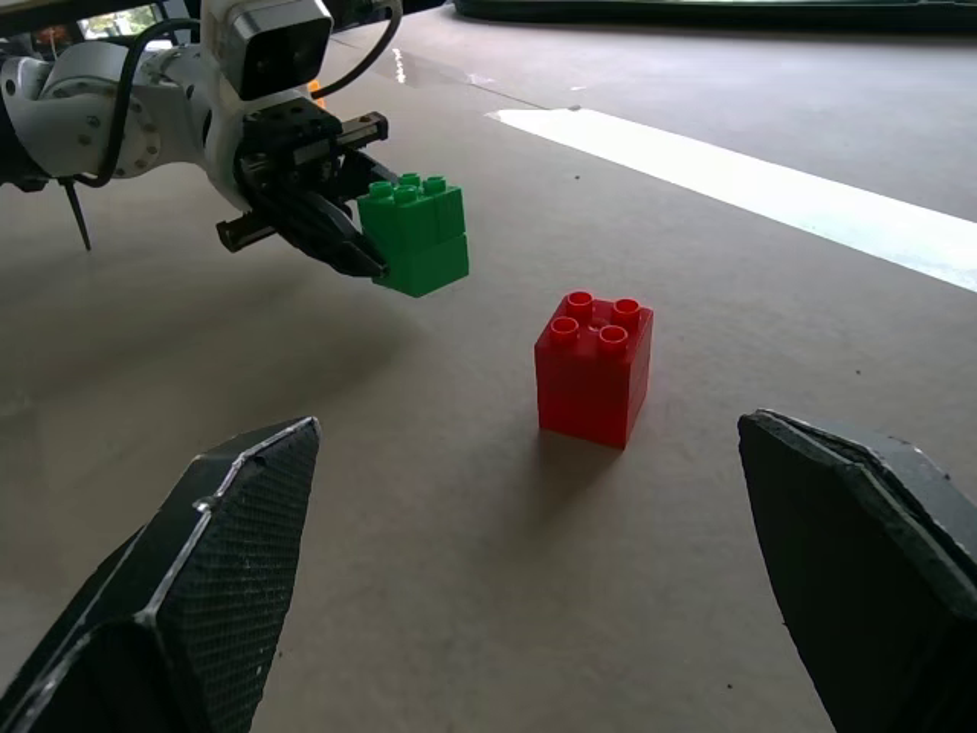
### In this image, is the green cube at column 412, row 220 narrower than 9.3 cm? Return a boolean.
True

### How far off is the red cube at column 596, row 342 from whoever took this picture? Report lengths in cm.
Approx. 18.6 cm.

### i need the depth for the green cube at column 412, row 220
Report lengths in cm.
Approx. 24.0 cm.

